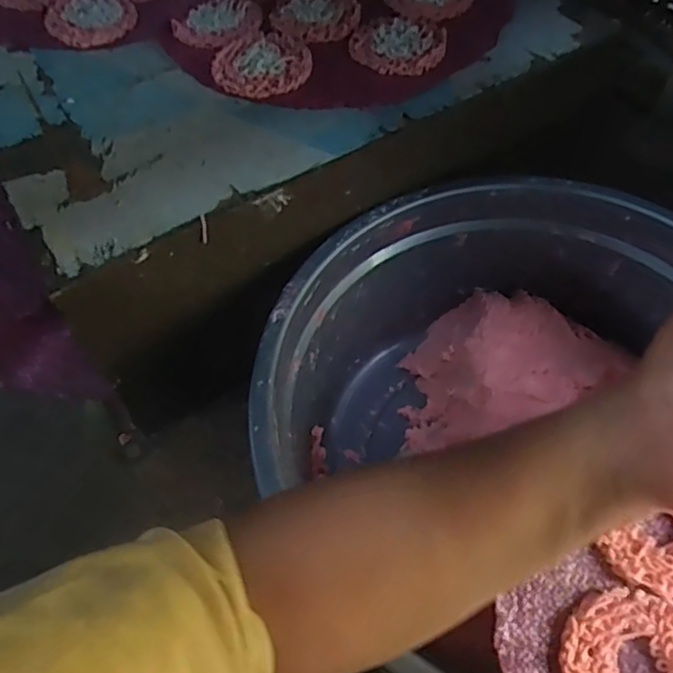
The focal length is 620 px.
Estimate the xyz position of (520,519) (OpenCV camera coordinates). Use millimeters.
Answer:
(75, 74, 254)

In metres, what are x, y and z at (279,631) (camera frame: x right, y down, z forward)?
(-0.023, 0.117, 0.248)

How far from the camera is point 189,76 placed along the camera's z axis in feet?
1.658

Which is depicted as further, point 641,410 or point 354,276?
point 354,276

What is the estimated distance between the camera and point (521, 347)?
0.578 metres

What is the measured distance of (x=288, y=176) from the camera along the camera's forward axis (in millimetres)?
451

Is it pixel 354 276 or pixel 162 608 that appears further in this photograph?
pixel 354 276

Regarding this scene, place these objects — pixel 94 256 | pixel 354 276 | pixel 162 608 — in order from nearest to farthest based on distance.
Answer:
pixel 162 608, pixel 94 256, pixel 354 276

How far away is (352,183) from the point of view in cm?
48.3

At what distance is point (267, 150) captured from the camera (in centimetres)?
47.1

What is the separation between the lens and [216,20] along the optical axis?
54.4cm

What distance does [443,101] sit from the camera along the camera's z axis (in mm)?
493

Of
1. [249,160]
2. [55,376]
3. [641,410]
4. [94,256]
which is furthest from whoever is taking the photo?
[55,376]

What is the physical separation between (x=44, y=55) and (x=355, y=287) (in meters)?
0.322

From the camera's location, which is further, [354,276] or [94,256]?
[354,276]

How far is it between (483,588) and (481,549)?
18mm

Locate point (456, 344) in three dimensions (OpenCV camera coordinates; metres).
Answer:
(0.115, 0.008, 0.600)

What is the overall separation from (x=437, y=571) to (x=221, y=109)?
0.389 meters

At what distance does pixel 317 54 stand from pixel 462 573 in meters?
0.432

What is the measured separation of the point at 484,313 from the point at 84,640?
0.472m

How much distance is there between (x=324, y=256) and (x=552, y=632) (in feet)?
0.985

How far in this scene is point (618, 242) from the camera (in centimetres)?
54.8

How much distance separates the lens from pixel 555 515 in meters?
0.253
